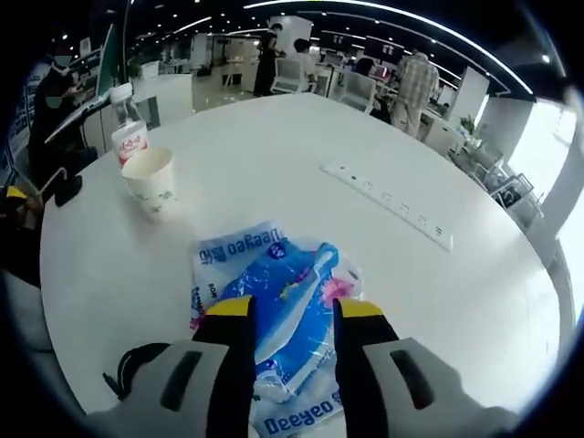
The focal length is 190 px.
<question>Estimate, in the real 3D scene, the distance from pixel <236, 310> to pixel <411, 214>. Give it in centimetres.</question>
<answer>33.4 centimeters</answer>
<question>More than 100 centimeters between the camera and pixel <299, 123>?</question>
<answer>no</answer>
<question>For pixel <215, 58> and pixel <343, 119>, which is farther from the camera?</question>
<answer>pixel <215, 58></answer>
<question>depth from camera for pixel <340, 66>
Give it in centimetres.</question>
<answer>247.1 centimeters</answer>
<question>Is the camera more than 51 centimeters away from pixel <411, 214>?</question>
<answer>no</answer>
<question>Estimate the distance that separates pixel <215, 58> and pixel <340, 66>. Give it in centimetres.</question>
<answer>365.4 centimeters</answer>
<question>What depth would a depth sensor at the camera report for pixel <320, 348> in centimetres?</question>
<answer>13.5 centimeters</answer>
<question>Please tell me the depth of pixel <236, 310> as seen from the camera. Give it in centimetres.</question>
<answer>8.6 centimeters</answer>
